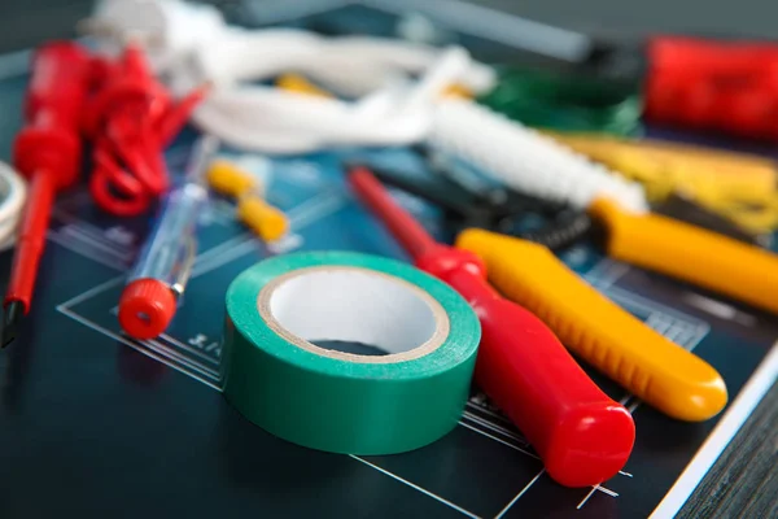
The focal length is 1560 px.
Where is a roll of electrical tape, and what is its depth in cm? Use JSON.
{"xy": [337, 376], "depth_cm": 32.3}
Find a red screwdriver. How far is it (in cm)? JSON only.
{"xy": [520, 358], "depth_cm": 34.3}
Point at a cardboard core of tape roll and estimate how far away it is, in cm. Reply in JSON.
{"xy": [354, 313], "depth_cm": 36.8}
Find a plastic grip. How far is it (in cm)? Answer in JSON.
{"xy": [599, 328], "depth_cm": 36.7}
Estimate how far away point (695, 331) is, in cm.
40.8
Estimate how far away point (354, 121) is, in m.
0.481
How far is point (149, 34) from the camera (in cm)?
48.8
